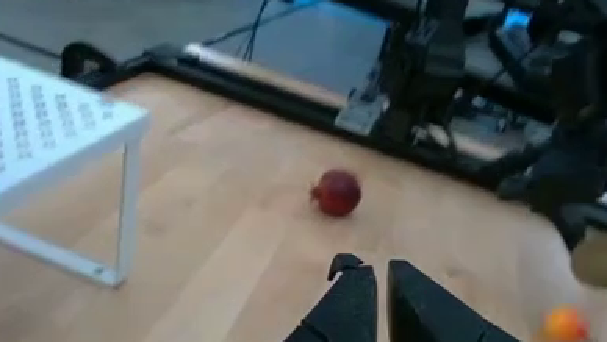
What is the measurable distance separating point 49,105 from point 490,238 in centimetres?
46.1

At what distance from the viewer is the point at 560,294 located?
49.5cm

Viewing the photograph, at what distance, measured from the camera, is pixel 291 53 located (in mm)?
3596

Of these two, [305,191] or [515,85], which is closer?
[305,191]

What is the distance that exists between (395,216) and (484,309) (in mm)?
147

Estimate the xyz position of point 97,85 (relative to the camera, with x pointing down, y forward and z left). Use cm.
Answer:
(-10.5, 64.1, 25.2)

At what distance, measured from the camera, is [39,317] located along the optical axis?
0.331 metres

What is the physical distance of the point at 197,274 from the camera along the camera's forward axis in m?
0.401

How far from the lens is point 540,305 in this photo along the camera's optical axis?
1.542 ft

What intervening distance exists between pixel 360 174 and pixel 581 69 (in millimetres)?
280

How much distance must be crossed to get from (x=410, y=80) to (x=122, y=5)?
12.802 ft

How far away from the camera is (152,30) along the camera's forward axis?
12.148 ft

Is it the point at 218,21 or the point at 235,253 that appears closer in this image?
the point at 235,253

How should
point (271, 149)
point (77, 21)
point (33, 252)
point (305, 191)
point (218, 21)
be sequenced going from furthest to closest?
1. point (218, 21)
2. point (77, 21)
3. point (271, 149)
4. point (305, 191)
5. point (33, 252)

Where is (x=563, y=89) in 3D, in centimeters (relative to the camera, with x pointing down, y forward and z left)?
(-7.1, 43.1, -22.7)

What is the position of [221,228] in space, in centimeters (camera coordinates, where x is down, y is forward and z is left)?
(5.2, 46.0, 7.3)

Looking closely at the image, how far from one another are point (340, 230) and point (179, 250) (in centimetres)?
16.2

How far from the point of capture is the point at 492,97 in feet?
3.274

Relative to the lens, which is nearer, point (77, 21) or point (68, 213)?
point (68, 213)

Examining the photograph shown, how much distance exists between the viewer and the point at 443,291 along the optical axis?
3.41 inches

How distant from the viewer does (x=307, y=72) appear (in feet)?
10.939

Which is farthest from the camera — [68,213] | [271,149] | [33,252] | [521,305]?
[271,149]

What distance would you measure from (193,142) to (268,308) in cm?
26.4
